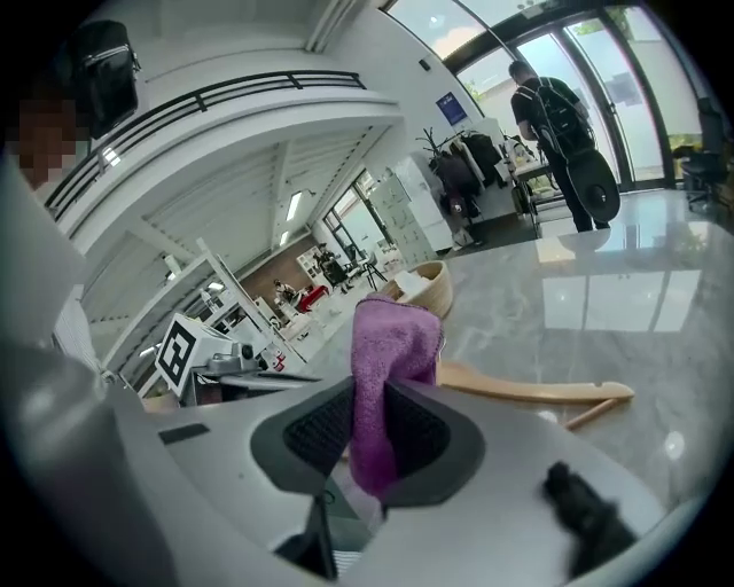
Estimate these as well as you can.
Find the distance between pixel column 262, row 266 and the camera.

4.43 meters

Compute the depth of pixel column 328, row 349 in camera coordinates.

0.57 meters

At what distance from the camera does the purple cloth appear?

0.11 meters

